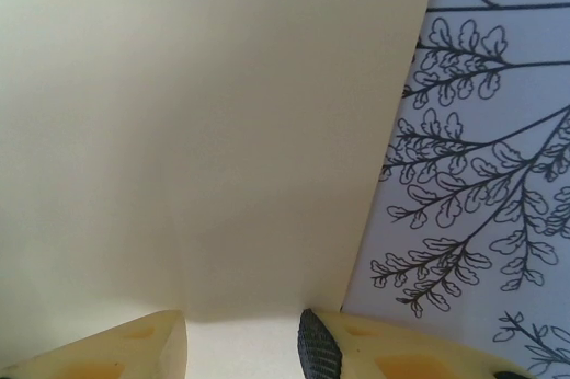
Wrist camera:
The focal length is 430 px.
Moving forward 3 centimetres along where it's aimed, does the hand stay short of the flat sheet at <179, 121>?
No.
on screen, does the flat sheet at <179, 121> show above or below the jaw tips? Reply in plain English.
In the shot, the flat sheet at <179, 121> is above the jaw tips.
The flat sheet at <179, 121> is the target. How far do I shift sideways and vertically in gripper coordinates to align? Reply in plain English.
To center the flat sheet at <179, 121> on the tool axis, the gripper moves 1.4 centimetres to the left and 4.3 centimetres up.
